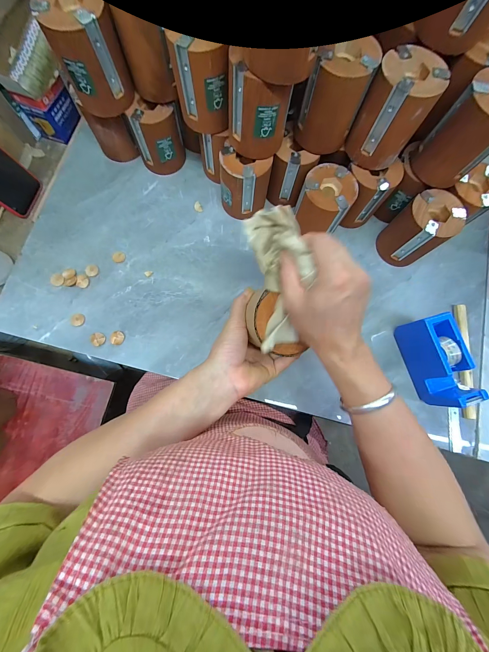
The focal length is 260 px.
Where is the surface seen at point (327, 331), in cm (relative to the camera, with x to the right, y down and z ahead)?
(8.1, 0.5, 25.5)

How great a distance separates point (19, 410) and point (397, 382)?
2.708 ft

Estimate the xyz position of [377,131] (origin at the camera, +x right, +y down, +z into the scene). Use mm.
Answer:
(168, -245, 329)

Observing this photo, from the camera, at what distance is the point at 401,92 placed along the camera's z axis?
28.4 cm

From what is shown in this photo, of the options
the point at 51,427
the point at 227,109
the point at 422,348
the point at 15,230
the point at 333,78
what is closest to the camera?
the point at 333,78

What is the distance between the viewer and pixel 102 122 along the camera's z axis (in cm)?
39.6

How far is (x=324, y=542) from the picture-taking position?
0.15 meters

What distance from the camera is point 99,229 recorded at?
0.44 meters

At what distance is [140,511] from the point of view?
0.15 metres

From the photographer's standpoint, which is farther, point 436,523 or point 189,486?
point 436,523

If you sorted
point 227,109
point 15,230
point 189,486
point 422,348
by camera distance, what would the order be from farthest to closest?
point 15,230, point 422,348, point 227,109, point 189,486

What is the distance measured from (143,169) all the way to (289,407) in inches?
19.29

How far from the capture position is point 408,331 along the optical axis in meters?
0.40

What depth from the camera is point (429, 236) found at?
1.210 feet

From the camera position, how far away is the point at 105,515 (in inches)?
5.69

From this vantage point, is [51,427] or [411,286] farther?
[51,427]

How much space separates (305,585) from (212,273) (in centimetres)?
38.7

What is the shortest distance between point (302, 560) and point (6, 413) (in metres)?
0.76

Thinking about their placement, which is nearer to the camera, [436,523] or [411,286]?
[436,523]

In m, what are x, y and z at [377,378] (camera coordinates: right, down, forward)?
(0.133, 0.052, 0.261)

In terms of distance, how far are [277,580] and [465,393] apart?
0.37 metres

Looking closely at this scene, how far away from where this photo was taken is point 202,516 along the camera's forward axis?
0.15 m

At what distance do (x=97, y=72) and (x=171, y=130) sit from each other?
10.6 cm
